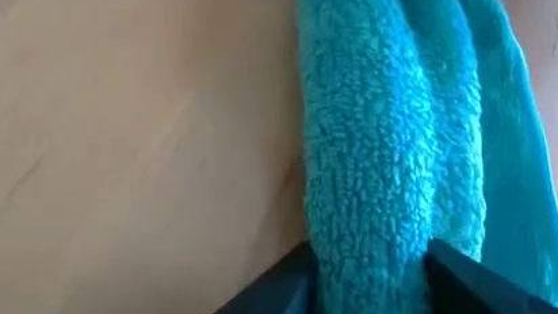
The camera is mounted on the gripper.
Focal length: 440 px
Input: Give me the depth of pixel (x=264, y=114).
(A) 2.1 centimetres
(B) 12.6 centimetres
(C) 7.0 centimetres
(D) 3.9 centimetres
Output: (B)
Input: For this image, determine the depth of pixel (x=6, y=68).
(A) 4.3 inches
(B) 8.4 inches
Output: (A)
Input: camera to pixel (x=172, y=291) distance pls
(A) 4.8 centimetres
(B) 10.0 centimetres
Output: (B)
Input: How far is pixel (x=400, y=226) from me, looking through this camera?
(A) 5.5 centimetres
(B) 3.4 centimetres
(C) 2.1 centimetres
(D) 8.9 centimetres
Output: (D)
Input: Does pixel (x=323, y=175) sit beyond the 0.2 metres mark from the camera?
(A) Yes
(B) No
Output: (B)
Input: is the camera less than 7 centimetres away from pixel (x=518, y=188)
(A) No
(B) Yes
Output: (A)
